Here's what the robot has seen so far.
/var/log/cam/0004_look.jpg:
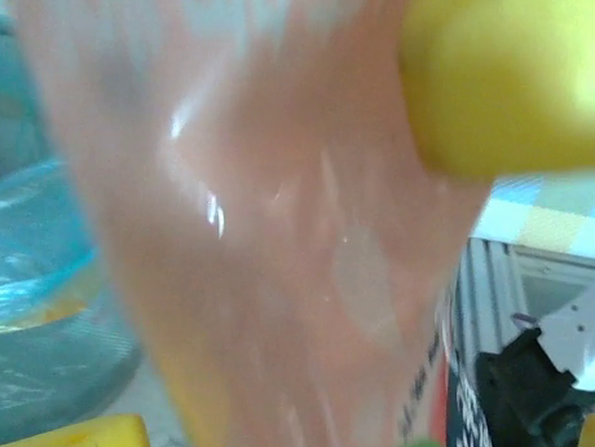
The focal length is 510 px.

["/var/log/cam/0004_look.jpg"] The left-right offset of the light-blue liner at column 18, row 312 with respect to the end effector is two hundred eight millimetres to the left.
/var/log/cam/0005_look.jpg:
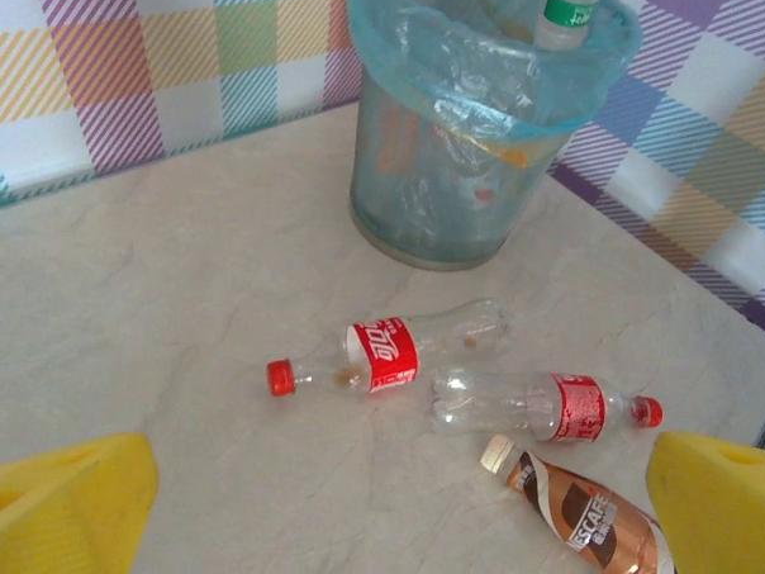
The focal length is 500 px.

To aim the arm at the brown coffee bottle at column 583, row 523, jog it one hundred forty-four millimetres to the right and two hundred seventy-two millimetres down.
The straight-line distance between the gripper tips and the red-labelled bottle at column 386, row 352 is three hundred fifty millimetres.
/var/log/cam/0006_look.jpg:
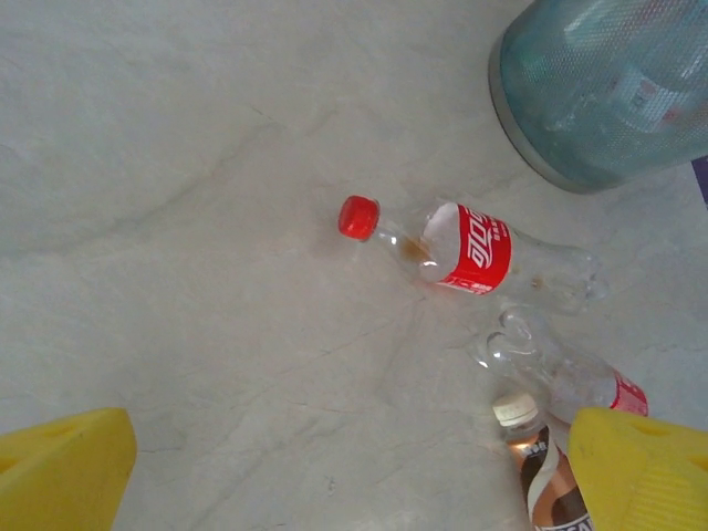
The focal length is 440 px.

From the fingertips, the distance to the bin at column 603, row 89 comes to three hundred eighty-two millimetres.
